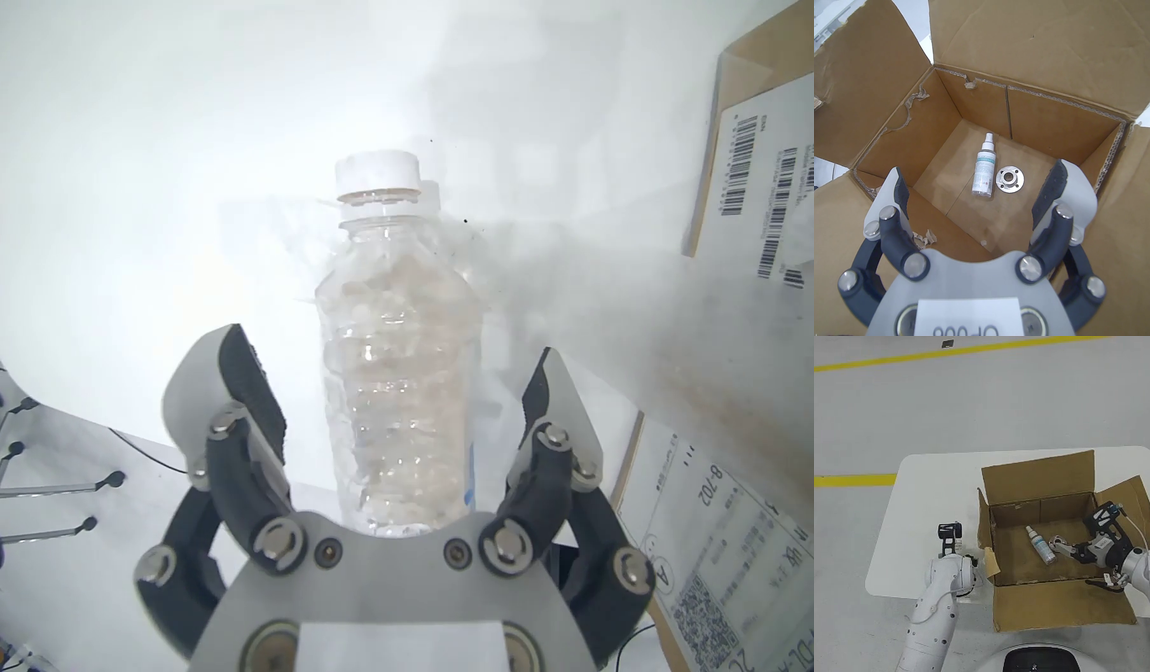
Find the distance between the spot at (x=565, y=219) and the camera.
about 12.9 cm
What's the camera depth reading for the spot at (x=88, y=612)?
about 169.1 cm
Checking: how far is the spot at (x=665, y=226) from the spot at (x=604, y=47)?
about 7.5 cm
